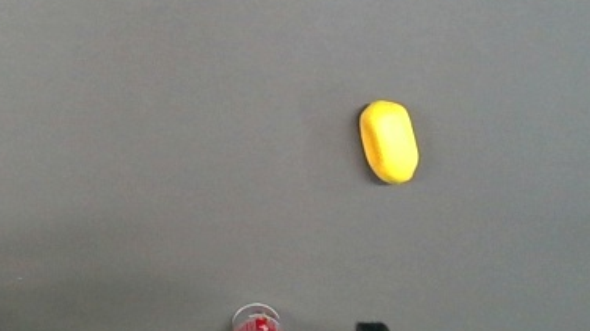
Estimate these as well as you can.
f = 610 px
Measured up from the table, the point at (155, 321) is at 0.0 centimeters.
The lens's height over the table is 60.5 centimeters.
